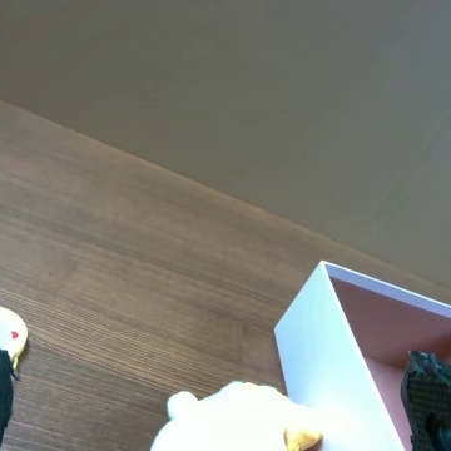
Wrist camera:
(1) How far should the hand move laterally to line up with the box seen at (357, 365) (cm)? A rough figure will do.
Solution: 10 centimetres to the right.
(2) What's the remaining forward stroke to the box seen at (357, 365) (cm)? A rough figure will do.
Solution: Approximately 13 centimetres.
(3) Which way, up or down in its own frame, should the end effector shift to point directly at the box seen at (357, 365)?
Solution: Down.
